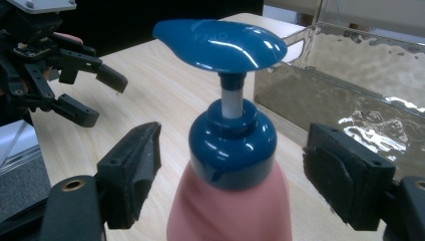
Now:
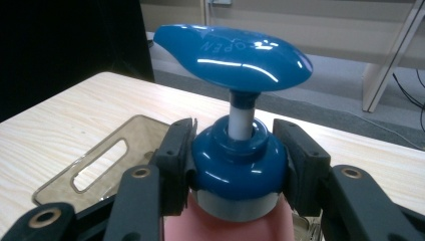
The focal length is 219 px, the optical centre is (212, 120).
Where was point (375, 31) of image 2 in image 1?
out of view
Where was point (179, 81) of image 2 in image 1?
hidden
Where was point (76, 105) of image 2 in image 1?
hidden
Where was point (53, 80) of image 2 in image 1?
hidden
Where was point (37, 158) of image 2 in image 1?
hidden
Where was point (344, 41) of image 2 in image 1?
out of view
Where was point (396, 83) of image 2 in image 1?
out of view
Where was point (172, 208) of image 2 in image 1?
on the gripper
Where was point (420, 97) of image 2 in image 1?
out of view
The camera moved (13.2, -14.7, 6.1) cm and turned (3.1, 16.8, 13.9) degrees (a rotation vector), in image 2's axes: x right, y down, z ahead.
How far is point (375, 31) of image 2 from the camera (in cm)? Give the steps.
In image 1: out of view, so can't triangulate
Estimated depth: about 114.3 cm
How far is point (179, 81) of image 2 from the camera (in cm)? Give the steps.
In image 1: hidden, so can't triangulate
Estimated depth: about 184.1 cm
